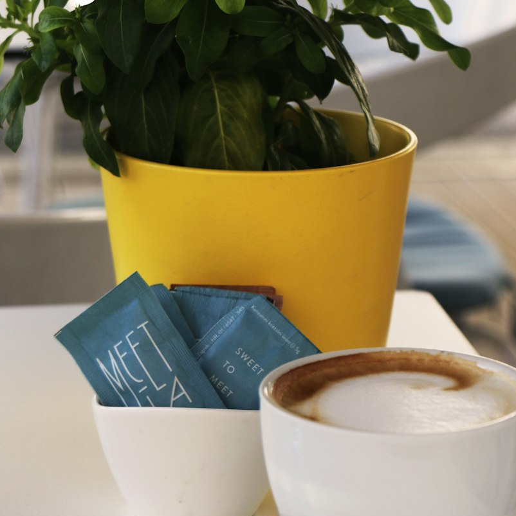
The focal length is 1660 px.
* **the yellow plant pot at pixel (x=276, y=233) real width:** 0.126 metres
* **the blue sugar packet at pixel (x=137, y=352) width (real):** 0.043 metres
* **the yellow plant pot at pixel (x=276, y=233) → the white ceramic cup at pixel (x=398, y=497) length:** 0.186 metres
